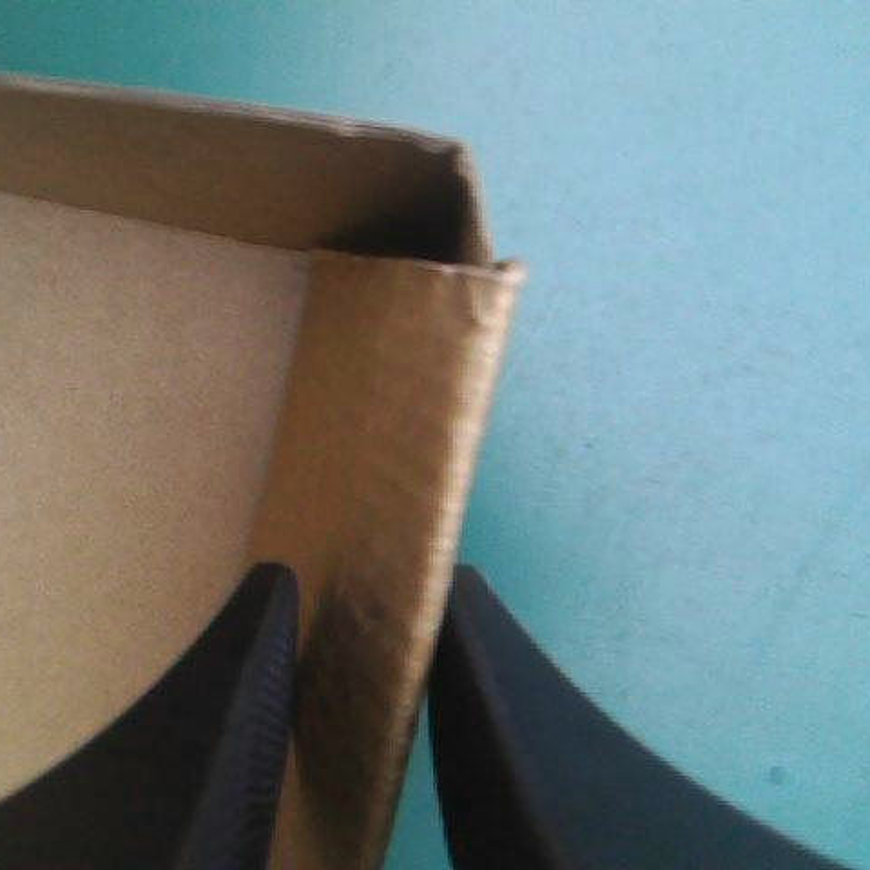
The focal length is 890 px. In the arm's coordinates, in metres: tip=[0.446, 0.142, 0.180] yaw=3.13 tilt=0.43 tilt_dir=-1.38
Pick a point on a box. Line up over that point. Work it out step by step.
Box: pixel (120, 345)
Where the gripper would land: (363, 628)
Gap right in the image ≈ -0.062 m
Gap up in the image ≈ 0.046 m
Image right, in the arm's axes = (cos(yaw), sin(yaw)) = (cos(3.13), sin(3.13)) = (-1.000, 0.012)
Image up, in the arm's axes = (-sin(yaw), cos(yaw)) = (-0.012, -1.000)
Move = gap right · image right + gap up · image up = -0.062 · (-1.000, 0.012) + 0.046 · (-0.012, -1.000) = (0.061, -0.047) m
Goal = tip + move = (0.446, 0.142) + (0.061, -0.047) = (0.507, 0.095) m
Distance to move = √(0.061² + (-0.047)²) = 0.077 m
Lined up before moving (within 0.02 m)? 0.077 ≥ 0.02, so no
